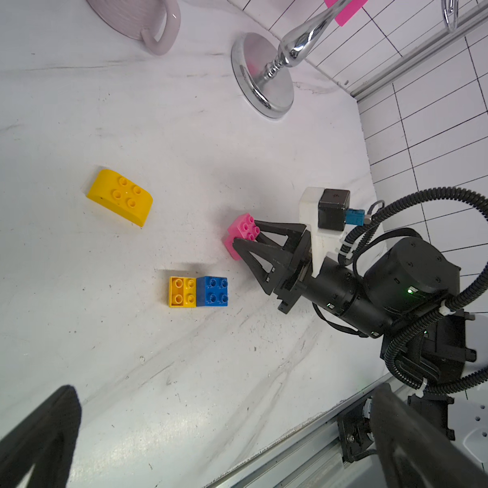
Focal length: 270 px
The blue brick at x=212, y=285 is roughly 35 millimeters across.
Measured across, the yellow lego brick at x=114, y=192 comes to 36 millimeters.
